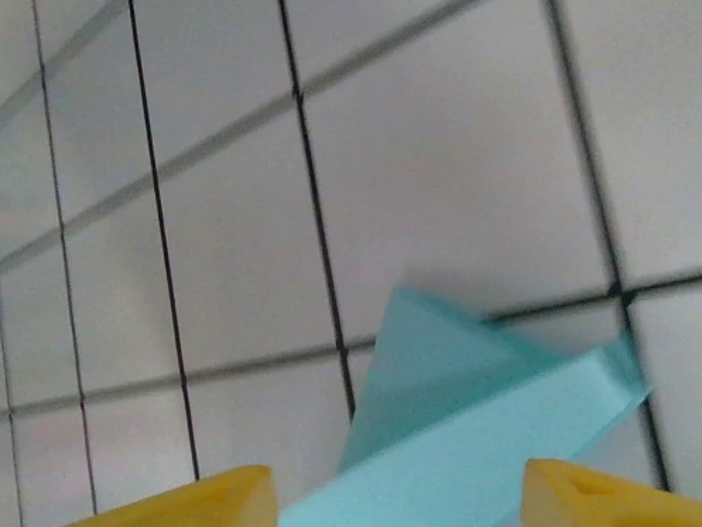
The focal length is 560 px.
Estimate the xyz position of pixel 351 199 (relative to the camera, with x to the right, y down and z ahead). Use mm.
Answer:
(0, -23, 205)

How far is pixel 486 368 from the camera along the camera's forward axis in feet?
0.554

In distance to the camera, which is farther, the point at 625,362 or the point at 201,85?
the point at 201,85

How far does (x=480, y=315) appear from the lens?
171mm

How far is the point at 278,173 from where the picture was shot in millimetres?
228

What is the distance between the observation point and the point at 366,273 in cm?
19.9

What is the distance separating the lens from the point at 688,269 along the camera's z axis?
0.136 metres

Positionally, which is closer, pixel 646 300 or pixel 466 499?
pixel 646 300

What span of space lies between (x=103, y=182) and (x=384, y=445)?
21.8 centimetres

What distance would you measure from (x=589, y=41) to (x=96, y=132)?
0.265m

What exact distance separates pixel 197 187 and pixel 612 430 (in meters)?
0.199

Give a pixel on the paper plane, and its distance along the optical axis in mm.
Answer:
[476,430], 160 mm

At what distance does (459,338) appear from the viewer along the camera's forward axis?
175 millimetres

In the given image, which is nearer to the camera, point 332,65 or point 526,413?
point 526,413

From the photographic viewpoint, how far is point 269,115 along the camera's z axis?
0.232m

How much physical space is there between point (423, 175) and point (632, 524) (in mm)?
135

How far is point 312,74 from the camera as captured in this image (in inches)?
8.56

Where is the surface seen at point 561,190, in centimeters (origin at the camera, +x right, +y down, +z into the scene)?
(6.0, -2.1, 15.6)
